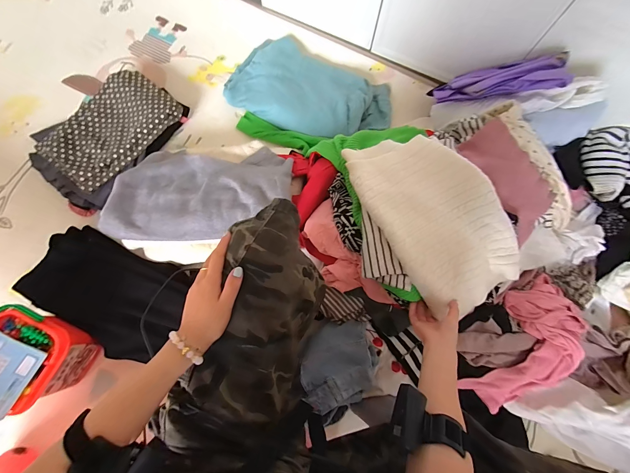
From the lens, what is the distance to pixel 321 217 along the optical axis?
2.202 feet

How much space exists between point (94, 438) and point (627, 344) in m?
1.143

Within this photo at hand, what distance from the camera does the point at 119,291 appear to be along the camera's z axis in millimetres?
868

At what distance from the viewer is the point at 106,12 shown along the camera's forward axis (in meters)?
1.005

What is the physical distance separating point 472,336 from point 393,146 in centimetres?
48.3

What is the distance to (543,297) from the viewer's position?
66.2cm

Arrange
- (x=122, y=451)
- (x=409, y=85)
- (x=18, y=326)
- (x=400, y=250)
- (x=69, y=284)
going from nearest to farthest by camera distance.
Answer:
(x=122, y=451) < (x=400, y=250) < (x=18, y=326) < (x=69, y=284) < (x=409, y=85)

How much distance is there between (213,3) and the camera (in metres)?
0.995

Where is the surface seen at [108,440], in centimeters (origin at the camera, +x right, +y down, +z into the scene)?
(-21.9, 21.6, 29.0)

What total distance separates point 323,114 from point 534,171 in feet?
1.898

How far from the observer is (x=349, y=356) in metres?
0.640

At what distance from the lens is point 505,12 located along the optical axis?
2.356 ft

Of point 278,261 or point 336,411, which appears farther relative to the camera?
point 336,411

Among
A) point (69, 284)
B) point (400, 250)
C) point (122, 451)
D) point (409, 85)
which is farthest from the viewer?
point (409, 85)

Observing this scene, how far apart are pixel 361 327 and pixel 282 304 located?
0.339m

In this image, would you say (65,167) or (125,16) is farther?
(125,16)

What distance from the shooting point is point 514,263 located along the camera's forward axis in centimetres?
59.1

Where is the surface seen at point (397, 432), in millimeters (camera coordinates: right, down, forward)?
(100, 237, 332)

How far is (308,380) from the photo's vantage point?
0.640 meters

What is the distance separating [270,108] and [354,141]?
37.2 cm

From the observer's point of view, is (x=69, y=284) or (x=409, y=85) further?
(x=409, y=85)

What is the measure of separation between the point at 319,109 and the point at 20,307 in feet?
2.984

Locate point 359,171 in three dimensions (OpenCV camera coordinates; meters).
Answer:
(0.092, -0.137, 0.573)
